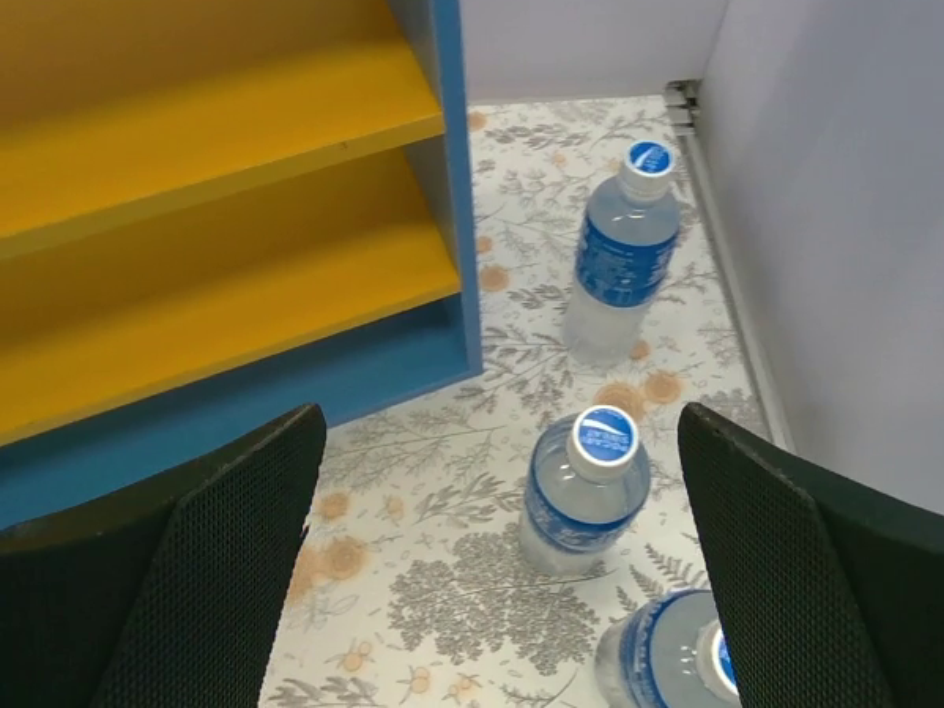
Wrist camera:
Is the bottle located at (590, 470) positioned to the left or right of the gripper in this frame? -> right
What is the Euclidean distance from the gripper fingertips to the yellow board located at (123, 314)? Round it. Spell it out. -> thirty-two centimetres
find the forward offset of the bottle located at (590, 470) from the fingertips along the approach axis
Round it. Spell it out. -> five centimetres
